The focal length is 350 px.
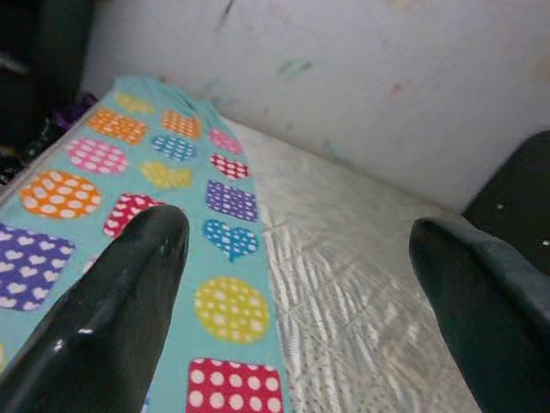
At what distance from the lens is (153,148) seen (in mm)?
877

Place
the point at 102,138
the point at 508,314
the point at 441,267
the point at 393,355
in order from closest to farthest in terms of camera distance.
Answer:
the point at 508,314 < the point at 441,267 < the point at 393,355 < the point at 102,138

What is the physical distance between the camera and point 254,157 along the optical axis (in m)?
1.14

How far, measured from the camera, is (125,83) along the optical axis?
1.08 metres

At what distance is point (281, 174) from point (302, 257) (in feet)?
1.32

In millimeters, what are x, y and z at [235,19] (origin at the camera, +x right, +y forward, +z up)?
(-146, 1193, 642)

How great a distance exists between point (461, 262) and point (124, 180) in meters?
0.75

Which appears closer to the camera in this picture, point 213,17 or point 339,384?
point 339,384

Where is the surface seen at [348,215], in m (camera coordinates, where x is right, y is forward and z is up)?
(0.223, 1.116, -0.028)

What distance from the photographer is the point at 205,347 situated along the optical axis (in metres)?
0.50

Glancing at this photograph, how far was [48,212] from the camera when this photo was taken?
570 mm

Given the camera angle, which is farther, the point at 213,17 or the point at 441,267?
the point at 213,17

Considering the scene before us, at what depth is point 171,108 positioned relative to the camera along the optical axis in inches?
43.27

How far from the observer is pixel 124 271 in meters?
0.07

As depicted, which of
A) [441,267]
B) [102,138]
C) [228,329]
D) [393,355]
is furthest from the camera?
[102,138]

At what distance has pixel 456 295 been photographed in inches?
3.15

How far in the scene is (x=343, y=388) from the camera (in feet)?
1.81

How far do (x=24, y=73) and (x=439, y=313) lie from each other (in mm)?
1136

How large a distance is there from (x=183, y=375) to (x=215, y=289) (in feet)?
0.54

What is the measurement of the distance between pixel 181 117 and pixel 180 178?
0.34 m

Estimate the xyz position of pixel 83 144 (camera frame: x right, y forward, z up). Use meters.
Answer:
(-0.423, 0.758, 0.137)

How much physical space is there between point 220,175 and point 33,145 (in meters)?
0.48
